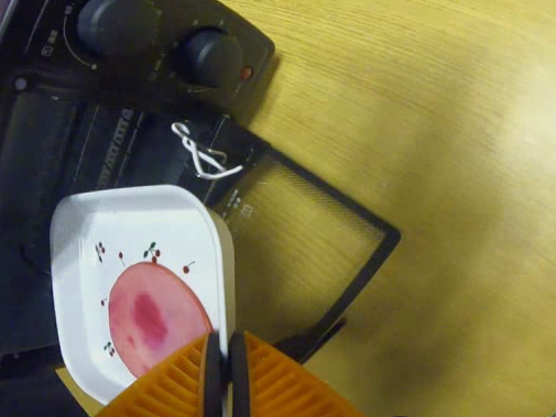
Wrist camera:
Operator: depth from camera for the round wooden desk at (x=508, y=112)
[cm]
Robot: It's roughly 18.6 centimeters from the lens.
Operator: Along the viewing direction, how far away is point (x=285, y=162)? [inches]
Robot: It's 10.2 inches away.
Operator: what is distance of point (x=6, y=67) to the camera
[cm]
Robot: About 10.7 centimeters.
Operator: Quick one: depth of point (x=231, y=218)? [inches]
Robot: Estimated at 11.3 inches.
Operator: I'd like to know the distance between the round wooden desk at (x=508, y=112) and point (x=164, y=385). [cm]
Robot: Looks like 24.2 centimeters.
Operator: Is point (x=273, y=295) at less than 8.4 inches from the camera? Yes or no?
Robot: No.
